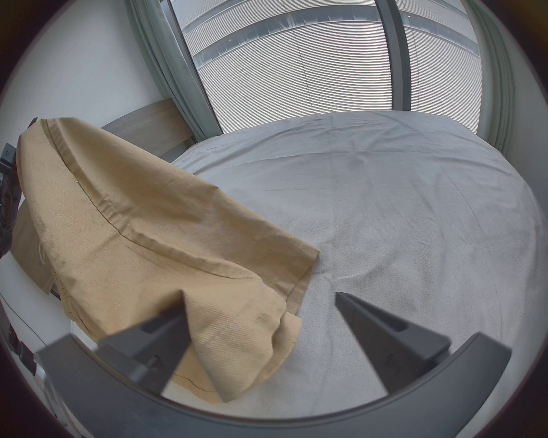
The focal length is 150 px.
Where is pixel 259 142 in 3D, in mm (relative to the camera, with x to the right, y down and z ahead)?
(-56, -310, 551)

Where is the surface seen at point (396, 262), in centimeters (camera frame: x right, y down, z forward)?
(13.4, 4.7, 12.9)

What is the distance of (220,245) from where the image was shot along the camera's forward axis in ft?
0.544

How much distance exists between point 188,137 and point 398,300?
1448 millimetres

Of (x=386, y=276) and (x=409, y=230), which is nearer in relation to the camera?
(x=386, y=276)

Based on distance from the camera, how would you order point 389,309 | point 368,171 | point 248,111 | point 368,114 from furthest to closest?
point 248,111, point 368,114, point 368,171, point 389,309

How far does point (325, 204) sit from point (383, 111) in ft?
2.757

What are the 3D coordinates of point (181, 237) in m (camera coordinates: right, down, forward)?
(-0.107, 0.021, 0.155)

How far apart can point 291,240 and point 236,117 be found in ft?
4.044

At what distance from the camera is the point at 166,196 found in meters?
0.155

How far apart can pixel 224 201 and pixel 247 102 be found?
1133mm

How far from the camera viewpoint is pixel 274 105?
90.4cm

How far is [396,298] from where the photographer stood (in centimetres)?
10.6

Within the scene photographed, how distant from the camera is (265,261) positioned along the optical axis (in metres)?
0.163

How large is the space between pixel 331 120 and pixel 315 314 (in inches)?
28.56

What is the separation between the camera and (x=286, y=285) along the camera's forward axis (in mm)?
151

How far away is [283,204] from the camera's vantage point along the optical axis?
0.248 m

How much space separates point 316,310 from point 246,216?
0.416 feet

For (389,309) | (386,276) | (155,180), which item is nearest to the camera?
(389,309)

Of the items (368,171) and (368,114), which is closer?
(368,171)

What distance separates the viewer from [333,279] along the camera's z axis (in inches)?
5.61

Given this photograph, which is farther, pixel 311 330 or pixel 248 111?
pixel 248 111

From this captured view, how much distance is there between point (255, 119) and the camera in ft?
3.287
